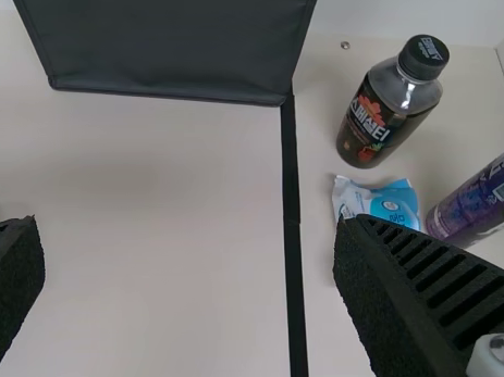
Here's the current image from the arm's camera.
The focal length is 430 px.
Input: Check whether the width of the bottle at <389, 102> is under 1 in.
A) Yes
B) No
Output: B
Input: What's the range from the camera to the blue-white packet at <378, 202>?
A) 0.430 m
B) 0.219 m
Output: A
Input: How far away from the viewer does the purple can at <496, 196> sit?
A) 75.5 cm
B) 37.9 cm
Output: B
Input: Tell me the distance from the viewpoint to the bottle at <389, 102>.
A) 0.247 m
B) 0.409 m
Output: B
